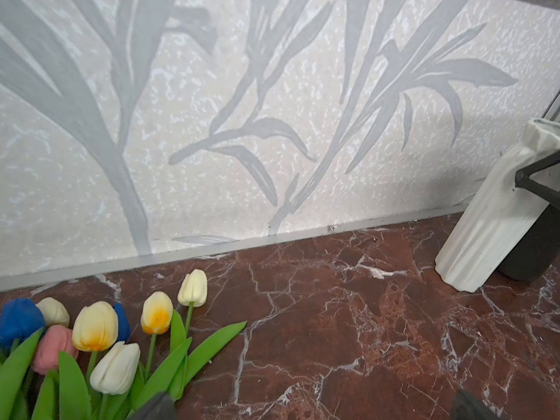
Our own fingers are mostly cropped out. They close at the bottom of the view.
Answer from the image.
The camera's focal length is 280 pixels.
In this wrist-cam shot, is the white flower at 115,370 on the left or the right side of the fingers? Hmm, left.
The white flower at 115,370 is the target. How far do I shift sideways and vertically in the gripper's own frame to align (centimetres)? It's 18.0 cm left and 12.3 cm down in the gripper's frame.
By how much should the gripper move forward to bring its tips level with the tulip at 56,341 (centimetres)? Approx. 15.5 cm.
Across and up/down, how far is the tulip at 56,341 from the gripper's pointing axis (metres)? The alignment correction needed for the tulip at 56,341 in the gripper's frame is 0.255 m left and 0.118 m down.
